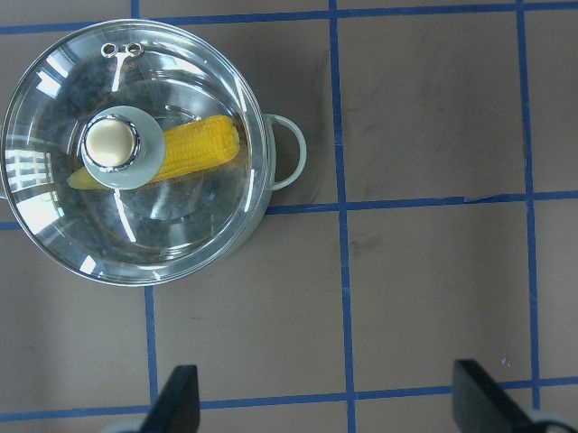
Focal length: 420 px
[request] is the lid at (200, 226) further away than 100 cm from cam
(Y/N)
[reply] N
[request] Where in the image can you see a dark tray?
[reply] I don't see any dark tray in this image.
